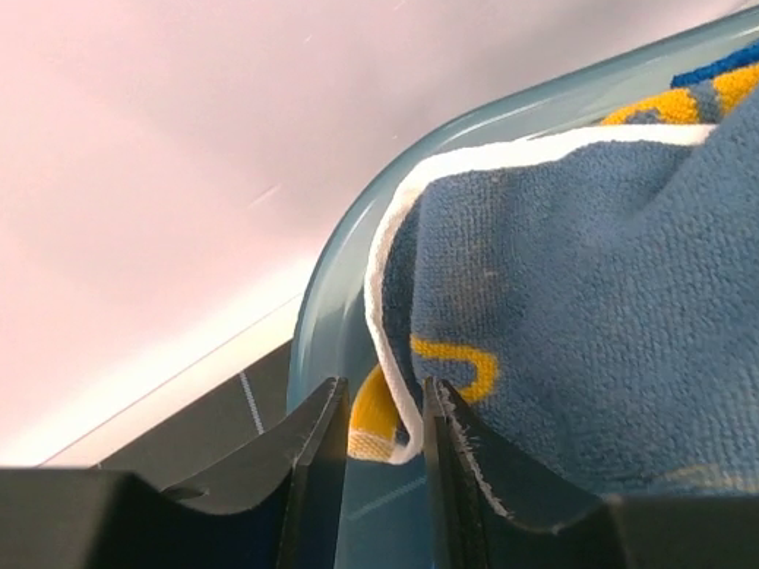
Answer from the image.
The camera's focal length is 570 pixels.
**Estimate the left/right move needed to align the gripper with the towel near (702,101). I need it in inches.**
2.7 to the right

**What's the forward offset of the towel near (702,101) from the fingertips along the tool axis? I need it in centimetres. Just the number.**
3.5

